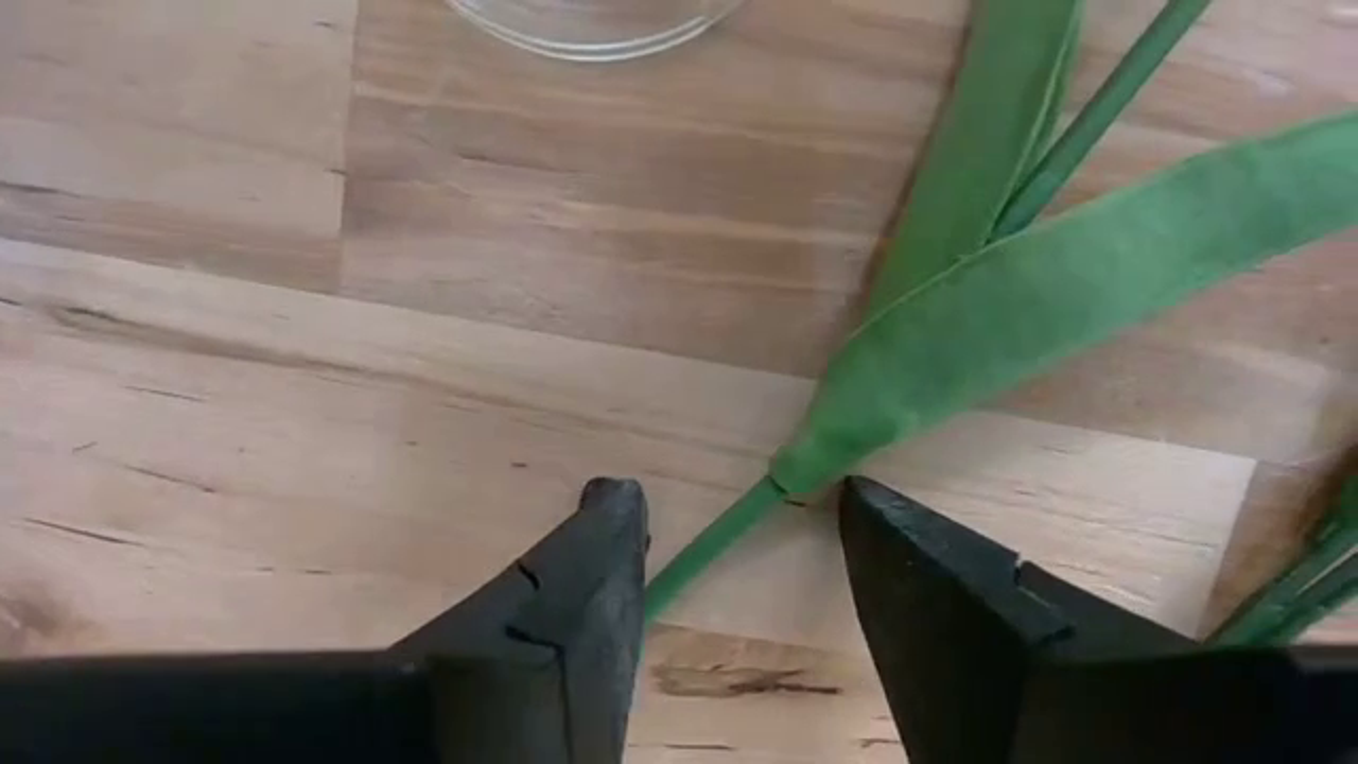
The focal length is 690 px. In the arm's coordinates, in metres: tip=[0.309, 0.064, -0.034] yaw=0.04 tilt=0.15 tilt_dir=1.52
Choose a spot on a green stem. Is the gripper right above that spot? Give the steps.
Green stem: at (722, 537)
Going straight down, the gripper lands at: (758, 499)
Error right in the image ≈ -0.007 m
Error up in the image ≈ 0.002 m
Image right, in the arm's axes = (cos(yaw), sin(yaw)) = (cos(0.04), sin(0.04)) = (0.999, 0.040)
Image up, in the arm's axes = (-sin(yaw), cos(yaw)) = (-0.040, 0.999)
Move = error right × image right + error up × image up = -0.007 × (0.999, 0.040) + 0.002 × (-0.040, 0.999) = (-0.007, 0.002) m
Target = tip + move = (0.309, 0.064) + (-0.007, 0.002) = (0.302, 0.066) m
Length of the move = √((-0.007)² + 0.002²) = 0.007 m
Lined up (within 0.02 m)? 0.007 < 0.02, so yes
